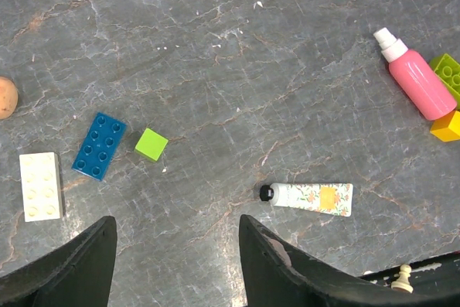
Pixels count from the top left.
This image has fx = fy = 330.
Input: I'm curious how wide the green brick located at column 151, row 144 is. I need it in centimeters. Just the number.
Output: 2.5
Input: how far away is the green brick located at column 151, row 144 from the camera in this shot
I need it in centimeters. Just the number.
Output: 32.7
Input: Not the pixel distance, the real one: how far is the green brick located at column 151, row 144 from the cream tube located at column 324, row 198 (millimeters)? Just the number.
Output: 199
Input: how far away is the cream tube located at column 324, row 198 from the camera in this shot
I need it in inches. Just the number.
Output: 14.5
